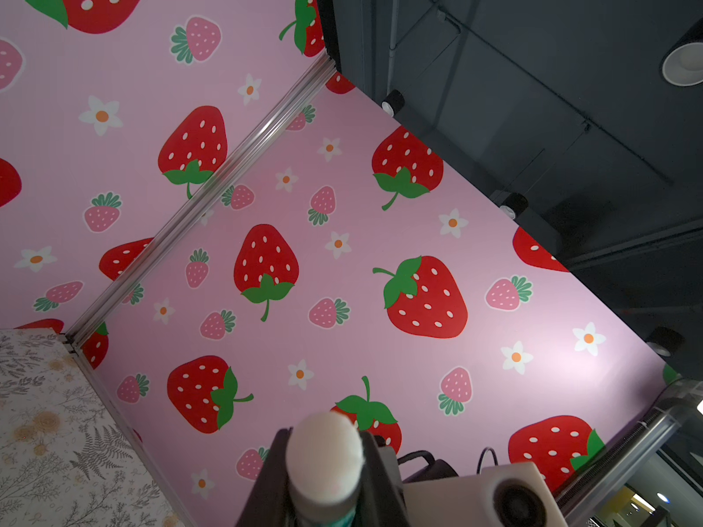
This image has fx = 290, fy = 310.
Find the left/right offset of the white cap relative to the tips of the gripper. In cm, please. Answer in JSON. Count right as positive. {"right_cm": -0.2}
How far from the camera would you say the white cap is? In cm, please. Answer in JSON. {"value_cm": 6.7}
